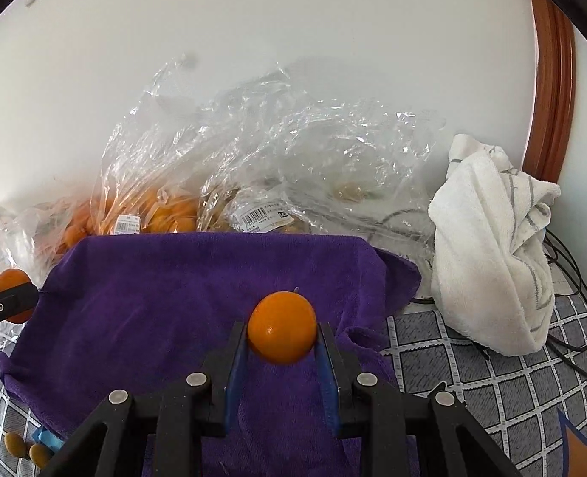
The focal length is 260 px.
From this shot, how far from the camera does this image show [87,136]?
299 millimetres

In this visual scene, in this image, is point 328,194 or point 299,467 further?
point 328,194

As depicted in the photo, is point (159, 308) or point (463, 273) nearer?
point (463, 273)

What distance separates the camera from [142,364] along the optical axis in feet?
0.542

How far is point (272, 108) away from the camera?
274 mm

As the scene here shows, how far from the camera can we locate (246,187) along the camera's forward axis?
27.2 cm

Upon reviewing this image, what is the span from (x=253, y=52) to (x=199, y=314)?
0.298 meters

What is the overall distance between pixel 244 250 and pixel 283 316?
137mm

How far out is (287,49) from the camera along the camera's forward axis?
257mm

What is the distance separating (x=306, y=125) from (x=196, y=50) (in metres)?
0.179

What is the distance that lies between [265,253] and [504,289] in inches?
7.68

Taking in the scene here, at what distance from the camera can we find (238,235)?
0.757ft

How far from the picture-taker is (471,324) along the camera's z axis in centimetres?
15.1

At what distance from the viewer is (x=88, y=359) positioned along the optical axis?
0.537 ft

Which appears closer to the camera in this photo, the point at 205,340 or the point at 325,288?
the point at 205,340

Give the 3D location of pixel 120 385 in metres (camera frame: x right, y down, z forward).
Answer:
(-0.136, 0.113, 0.149)

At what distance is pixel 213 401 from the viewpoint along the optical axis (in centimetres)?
6.2

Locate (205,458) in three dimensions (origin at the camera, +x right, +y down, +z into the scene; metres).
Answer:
(-0.054, 0.136, 0.114)

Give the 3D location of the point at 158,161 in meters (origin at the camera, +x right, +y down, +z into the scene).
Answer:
(-0.171, -0.103, 0.295)

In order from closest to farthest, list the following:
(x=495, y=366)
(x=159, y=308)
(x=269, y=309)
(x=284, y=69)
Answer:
1. (x=269, y=309)
2. (x=495, y=366)
3. (x=159, y=308)
4. (x=284, y=69)

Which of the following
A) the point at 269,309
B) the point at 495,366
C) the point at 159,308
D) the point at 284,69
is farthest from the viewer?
the point at 284,69

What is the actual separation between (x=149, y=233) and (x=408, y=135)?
0.271m

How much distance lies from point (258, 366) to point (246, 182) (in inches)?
7.43
